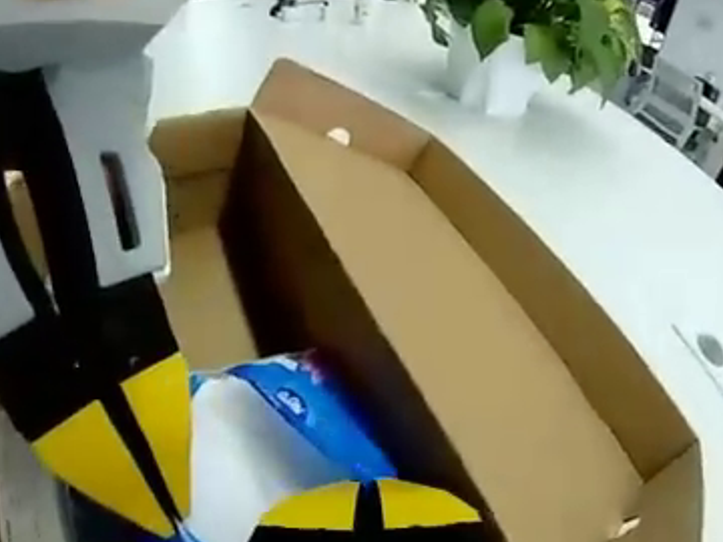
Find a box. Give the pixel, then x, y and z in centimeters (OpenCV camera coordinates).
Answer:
(487,364), at (5.2, 3.8, 16.8)

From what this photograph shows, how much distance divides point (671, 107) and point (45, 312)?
132.93 inches

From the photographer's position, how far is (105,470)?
3.03 inches

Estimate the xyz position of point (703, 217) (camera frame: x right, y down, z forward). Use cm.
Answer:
(52.8, -9.2, 49.5)

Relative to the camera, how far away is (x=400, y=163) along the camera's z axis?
34.2cm

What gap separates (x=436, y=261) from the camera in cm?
22.7

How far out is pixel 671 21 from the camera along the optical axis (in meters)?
3.383

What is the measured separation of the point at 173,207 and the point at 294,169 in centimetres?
11.2

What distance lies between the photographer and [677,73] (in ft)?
7.080

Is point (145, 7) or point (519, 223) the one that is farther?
point (519, 223)

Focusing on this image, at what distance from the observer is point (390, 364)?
13.5 centimetres

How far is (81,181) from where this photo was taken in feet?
0.276

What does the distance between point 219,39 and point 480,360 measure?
2.704ft

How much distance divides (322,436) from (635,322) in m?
0.287

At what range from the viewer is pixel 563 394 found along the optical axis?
0.196m

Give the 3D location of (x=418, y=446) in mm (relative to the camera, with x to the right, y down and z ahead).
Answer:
(18, 54, 122)

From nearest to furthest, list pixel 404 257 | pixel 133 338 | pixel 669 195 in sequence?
pixel 133 338 → pixel 404 257 → pixel 669 195

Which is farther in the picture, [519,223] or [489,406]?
[519,223]
